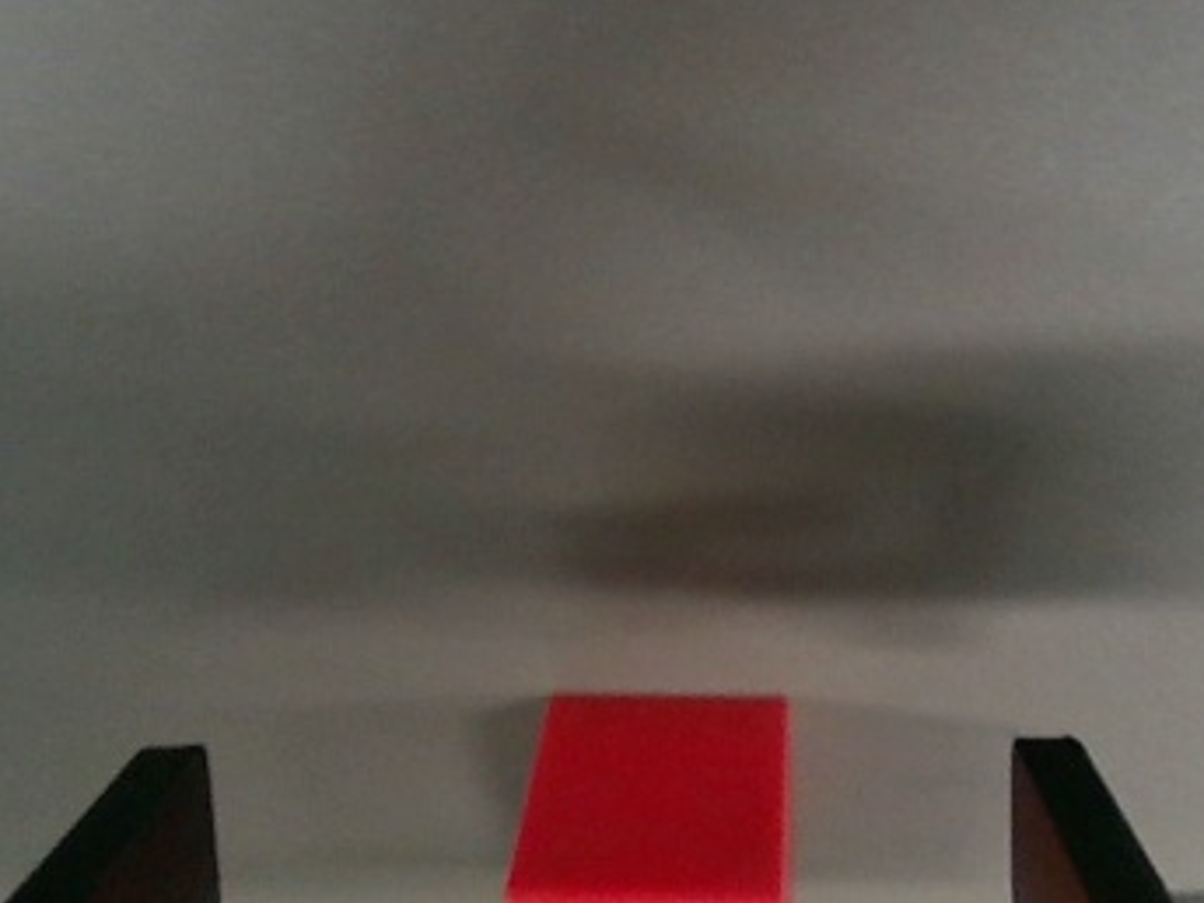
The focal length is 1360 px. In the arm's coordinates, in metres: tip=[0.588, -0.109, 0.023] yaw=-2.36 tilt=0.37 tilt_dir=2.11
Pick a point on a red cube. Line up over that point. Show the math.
Red cube: pixel (652, 838)
Going straight down, the gripper lands at: (648, 581)
Gap right in the picture: about 0.003 m
Gap up in the picture: about -0.023 m
Picture right, in the arm's axes = (cos(yaw), sin(yaw)) = (cos(-2.36), sin(-2.36)) = (-0.710, -0.704)
Picture up, in the arm's axes = (-sin(yaw), cos(yaw)) = (0.704, -0.710)
Move = gap right * picture right + gap up * picture up = 0.003 * (-0.710, -0.704) + (-0.023) * (0.704, -0.710) = (-0.018, 0.014) m
Goal = tip + move = (0.588, -0.109) + (-0.018, 0.014) = (0.570, -0.095) m
Length of the move = sqrt((-0.018)^2 + 0.014^2) = 0.023 m
Already lined up (within 0.02 m)? 0.023 >= 0.02, so no
